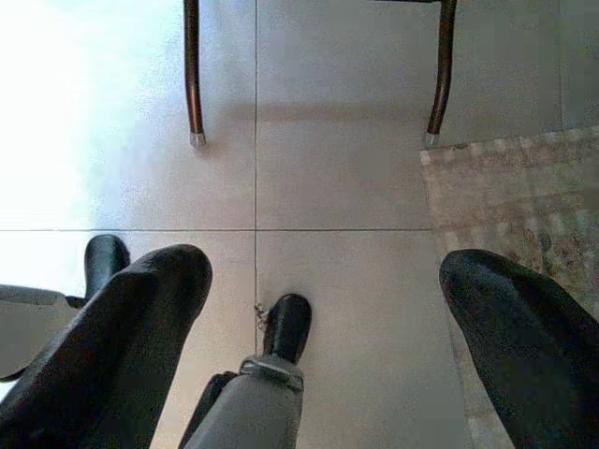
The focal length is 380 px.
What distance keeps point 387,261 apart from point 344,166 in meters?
0.185

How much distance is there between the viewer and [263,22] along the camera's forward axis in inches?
26.71

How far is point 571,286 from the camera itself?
2.331 feet

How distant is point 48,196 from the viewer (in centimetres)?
64.3

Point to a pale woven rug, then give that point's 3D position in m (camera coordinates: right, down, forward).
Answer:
[515, 196], at (0.402, -0.049, 0.709)

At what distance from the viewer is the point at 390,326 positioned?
2.218 feet

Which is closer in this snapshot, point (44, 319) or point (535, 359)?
point (535, 359)

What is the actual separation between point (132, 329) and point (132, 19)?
757 mm

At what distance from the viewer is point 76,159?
0.649 m

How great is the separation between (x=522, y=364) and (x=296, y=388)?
1.014 ft

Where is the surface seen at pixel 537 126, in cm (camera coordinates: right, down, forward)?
(45.0, -18.2, 71.7)

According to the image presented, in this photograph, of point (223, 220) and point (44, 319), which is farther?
point (223, 220)

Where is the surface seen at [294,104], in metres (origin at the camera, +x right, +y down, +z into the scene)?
(-0.010, -0.211, 0.677)

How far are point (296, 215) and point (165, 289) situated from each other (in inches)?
23.30

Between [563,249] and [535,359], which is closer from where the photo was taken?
[535,359]

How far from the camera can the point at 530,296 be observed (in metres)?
0.072

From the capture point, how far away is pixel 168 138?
0.660 metres

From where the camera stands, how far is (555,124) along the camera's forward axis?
0.720 metres
